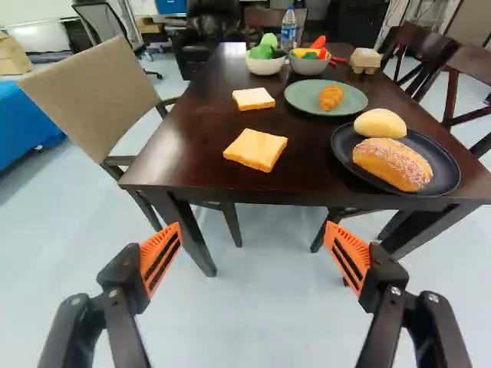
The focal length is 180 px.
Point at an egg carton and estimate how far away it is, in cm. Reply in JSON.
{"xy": [366, 59], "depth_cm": 71.2}
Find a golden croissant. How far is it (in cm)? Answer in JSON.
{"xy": [331, 96], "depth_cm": 53.1}
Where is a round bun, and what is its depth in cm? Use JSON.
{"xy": [380, 124], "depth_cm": 41.3}
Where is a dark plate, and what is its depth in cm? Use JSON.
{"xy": [446, 175], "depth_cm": 36.1}
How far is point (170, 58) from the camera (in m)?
3.485
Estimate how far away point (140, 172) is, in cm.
38.0
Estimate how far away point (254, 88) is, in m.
0.663
